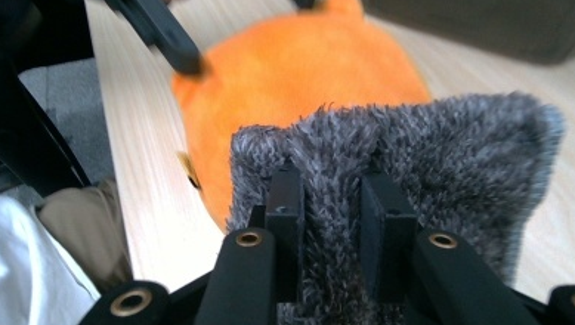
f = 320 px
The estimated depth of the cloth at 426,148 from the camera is 8.9 cm.
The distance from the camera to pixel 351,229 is 8.5 cm.
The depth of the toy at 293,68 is 14.4 cm.
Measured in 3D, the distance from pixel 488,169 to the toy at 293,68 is 8.9 cm.
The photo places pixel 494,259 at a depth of 9.5 cm.
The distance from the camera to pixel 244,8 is 35.2 cm.
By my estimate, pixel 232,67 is 14.5 cm from the camera.
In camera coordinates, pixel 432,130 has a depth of 8.8 cm.
